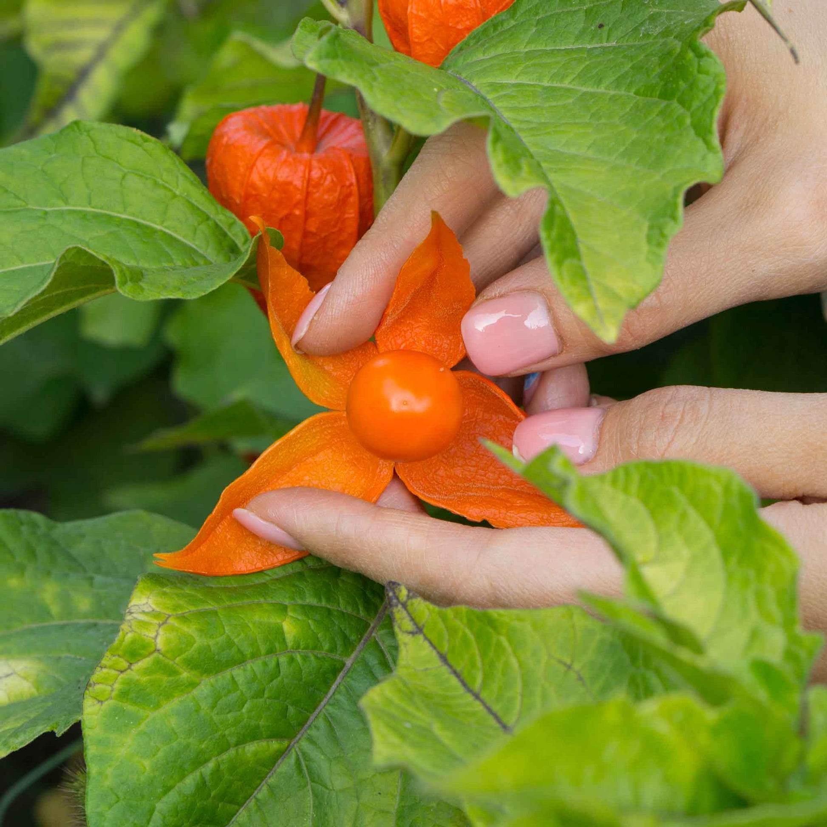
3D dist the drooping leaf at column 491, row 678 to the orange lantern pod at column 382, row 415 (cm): 5
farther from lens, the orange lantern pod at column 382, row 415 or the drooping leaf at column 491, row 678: orange lantern pod
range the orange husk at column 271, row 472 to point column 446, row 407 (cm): 3
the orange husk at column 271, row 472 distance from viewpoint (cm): 20
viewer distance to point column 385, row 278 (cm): 19
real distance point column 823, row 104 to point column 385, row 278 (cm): 7
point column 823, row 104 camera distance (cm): 19
